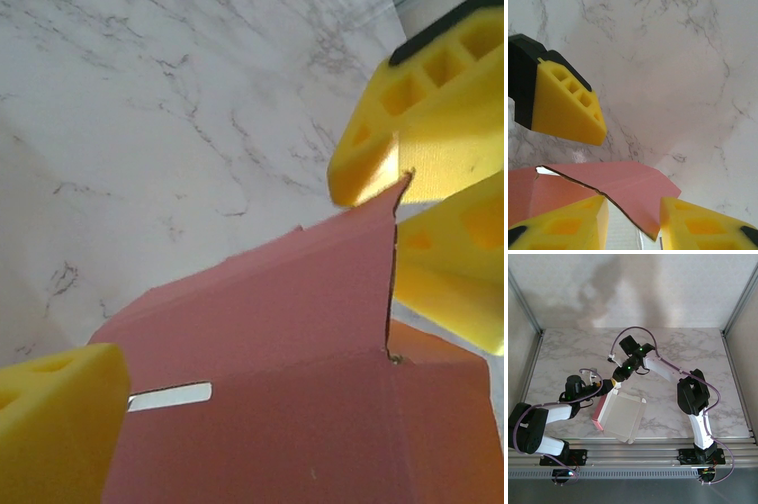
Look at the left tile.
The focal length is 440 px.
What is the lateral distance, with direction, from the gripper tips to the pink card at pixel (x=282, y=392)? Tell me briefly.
0.7 cm left.
